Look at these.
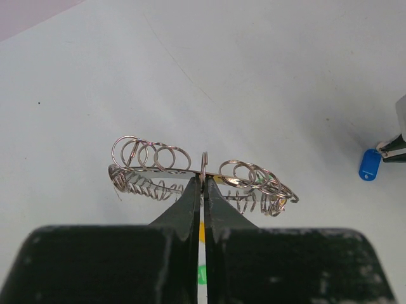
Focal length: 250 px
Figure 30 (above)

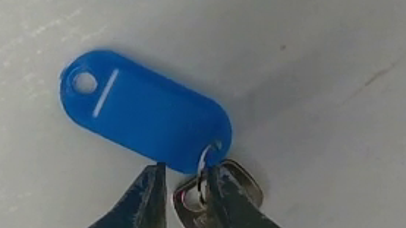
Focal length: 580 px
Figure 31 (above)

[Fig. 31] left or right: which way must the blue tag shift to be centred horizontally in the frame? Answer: right
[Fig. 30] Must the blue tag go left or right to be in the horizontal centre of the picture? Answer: left
